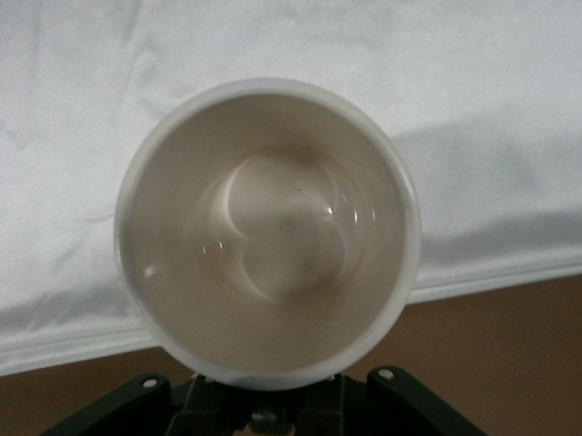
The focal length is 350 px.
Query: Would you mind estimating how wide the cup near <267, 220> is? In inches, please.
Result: 4.1in.
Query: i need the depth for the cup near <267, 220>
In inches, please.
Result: 7.2in.
